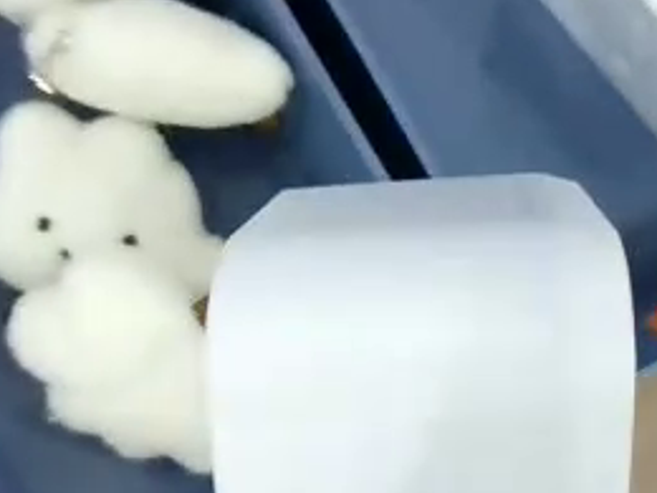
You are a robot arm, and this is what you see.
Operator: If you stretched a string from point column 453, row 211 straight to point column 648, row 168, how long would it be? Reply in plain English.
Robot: They're about 33 cm apart.
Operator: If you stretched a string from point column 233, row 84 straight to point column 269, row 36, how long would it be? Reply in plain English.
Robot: They're about 3 cm apart.
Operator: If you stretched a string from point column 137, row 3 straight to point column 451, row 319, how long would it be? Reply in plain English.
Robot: They're about 24 cm apart.
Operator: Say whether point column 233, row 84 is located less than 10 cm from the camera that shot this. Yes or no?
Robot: No.
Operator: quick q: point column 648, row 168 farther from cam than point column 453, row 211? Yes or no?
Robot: Yes.
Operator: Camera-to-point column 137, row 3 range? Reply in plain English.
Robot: Roughly 30 cm.
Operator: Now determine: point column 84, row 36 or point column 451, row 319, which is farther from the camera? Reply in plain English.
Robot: I'd go with point column 84, row 36.
